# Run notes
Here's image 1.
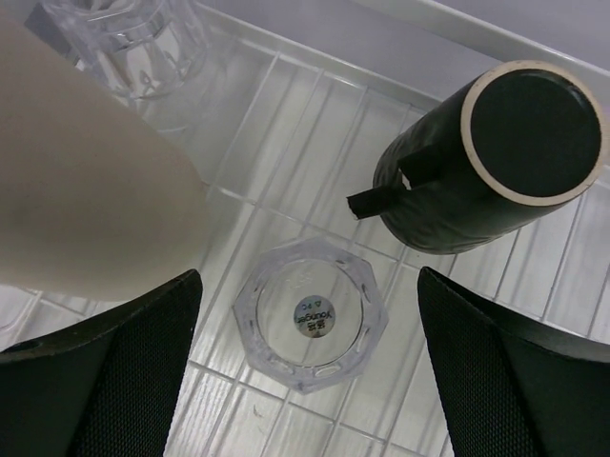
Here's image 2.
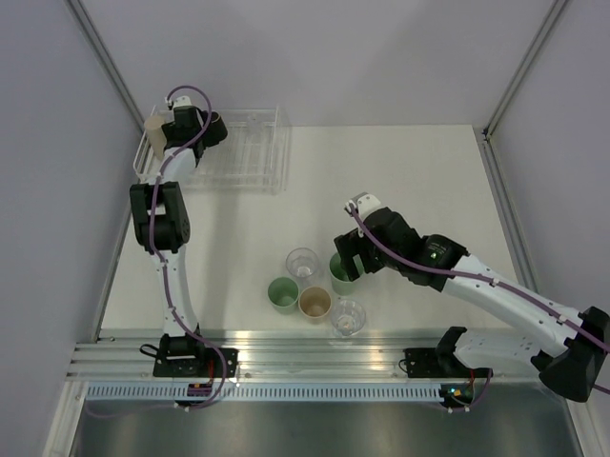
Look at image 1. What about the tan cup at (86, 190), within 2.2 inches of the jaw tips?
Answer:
No
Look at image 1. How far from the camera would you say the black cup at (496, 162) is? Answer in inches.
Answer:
5 inches
